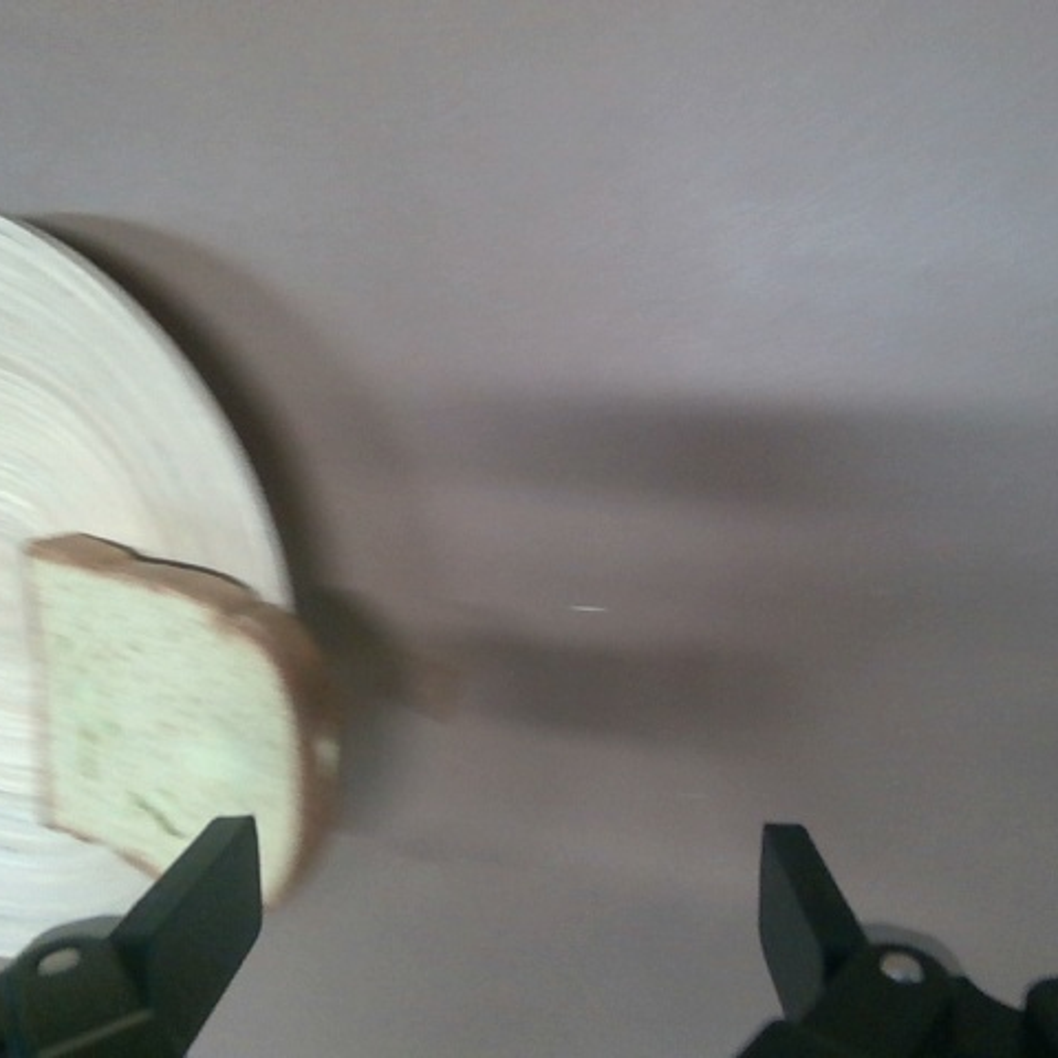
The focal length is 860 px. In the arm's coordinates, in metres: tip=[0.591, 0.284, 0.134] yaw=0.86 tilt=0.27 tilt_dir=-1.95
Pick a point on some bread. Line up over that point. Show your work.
Bread: at (184, 688)
Going straight down, the gripper lands at: (639, 626)
Offset right in the image ≈ -0.145 m
Offset up in the image ≈ -0.015 m
Image right, in the arm's axes = (cos(yaw), sin(yaw)) = (cos(0.86), sin(0.86)) = (0.652, 0.758)
Image up, in the arm's axes = (-sin(yaw), cos(yaw)) = (-0.758, 0.652)
Move = offset right × image right + offset up × image up = -0.145 × (0.652, 0.758) + (-0.015) × (-0.758, 0.652) = (-0.083, -0.120) m
Target = tip + move = (0.591, 0.284) + (-0.083, -0.120) = (0.508, 0.164) m
Distance to move = √((-0.083)² + (-0.120)²) = 0.146 m
Lined up to begin with (within 0.02 m)? 0.146 ≥ 0.02, so no
